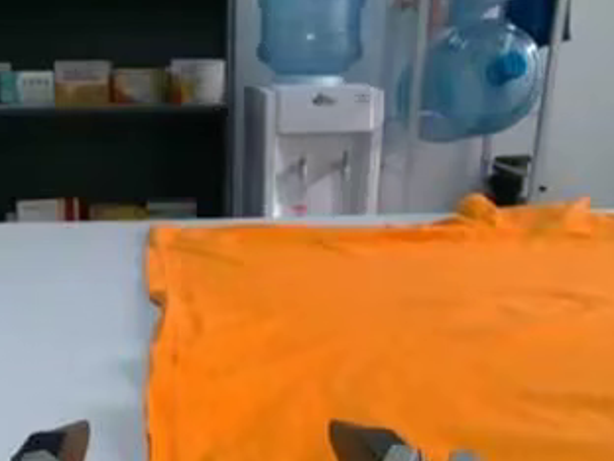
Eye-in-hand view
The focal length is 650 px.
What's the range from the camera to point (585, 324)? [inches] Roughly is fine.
18 inches
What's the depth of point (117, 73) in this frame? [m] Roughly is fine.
1.76 meters
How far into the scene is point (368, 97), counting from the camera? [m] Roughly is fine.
1.64 meters
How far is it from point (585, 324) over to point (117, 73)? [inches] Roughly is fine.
61 inches
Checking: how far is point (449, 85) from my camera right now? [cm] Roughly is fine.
171 centimeters
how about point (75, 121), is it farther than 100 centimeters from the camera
yes
